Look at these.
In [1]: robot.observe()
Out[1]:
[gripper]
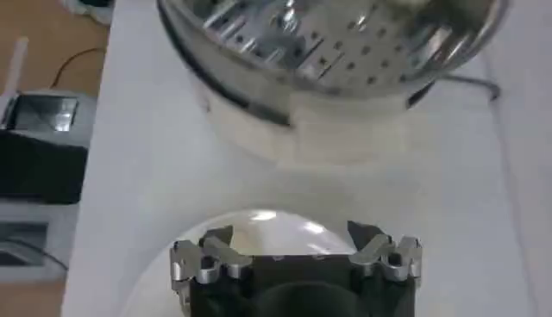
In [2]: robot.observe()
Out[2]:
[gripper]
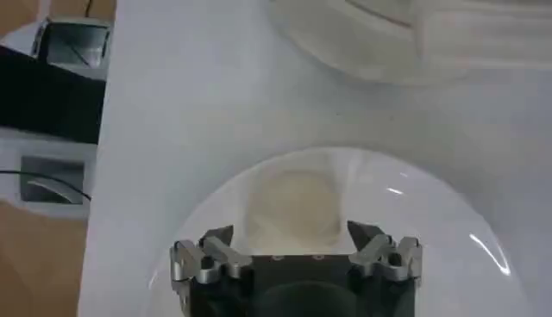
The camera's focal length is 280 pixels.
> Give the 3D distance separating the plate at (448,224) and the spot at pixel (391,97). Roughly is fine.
About 123 millimeters.
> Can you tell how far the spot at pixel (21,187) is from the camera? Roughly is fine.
About 725 millimeters.
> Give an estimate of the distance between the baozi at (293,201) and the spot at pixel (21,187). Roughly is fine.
About 844 millimeters.
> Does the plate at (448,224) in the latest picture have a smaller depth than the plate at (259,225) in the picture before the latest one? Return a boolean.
True
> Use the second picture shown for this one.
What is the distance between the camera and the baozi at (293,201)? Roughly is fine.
About 232 millimeters.
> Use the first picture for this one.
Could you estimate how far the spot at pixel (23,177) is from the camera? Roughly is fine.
About 697 millimeters.
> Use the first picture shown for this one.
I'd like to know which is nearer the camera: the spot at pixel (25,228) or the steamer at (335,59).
The steamer at (335,59).
